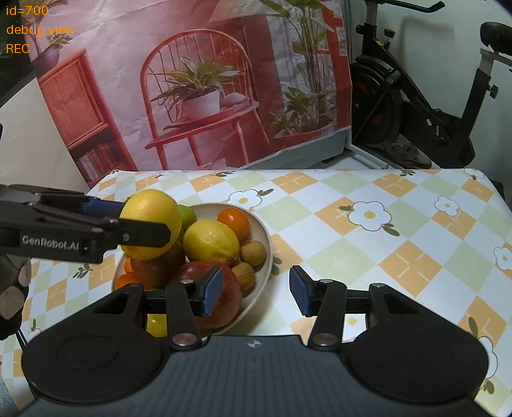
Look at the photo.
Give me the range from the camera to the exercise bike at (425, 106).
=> Around 66 cm
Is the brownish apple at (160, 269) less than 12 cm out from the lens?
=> No
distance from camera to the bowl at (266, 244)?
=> Around 25 cm
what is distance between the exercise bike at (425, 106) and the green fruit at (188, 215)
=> Around 91 cm
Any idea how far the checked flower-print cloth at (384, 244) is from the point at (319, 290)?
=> Around 19 cm
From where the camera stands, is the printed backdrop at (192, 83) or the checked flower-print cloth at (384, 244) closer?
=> The checked flower-print cloth
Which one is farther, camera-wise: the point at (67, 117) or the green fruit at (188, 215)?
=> The point at (67, 117)
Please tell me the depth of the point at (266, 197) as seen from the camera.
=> Around 35 cm
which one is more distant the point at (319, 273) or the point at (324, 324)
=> The point at (319, 273)
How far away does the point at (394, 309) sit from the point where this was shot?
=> Around 7 cm
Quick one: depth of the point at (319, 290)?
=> Around 10 cm
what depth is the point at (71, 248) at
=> Around 10 cm
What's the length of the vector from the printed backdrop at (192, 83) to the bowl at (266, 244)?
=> Around 73 cm
